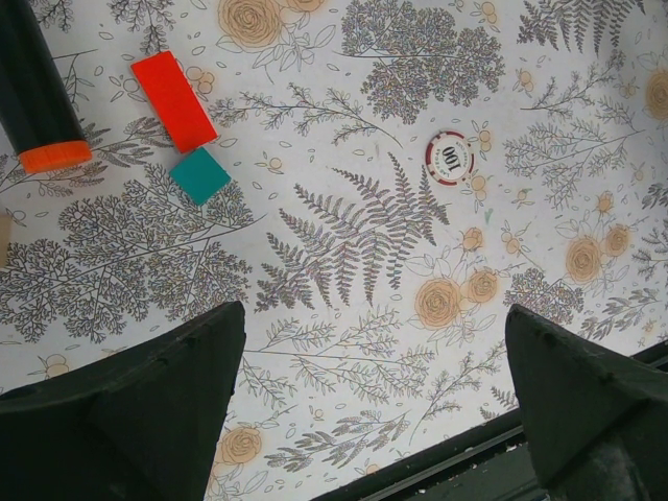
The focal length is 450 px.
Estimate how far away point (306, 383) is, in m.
0.320
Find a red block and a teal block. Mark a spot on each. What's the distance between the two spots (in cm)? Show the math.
Red block: pixel (181, 112), depth ≈ 26.1 cm
Teal block: pixel (198, 174), depth ≈ 26.0 cm
Gap across the image ≈ 3.8 cm
Depth gap = 26.1 - 26.0 = 0.1 cm
Straight-line distance = √(gap across the image² + depth gap²) = √(3.8² + 0.1²) = 3.8 cm
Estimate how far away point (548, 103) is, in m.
0.368
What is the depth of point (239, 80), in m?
0.285
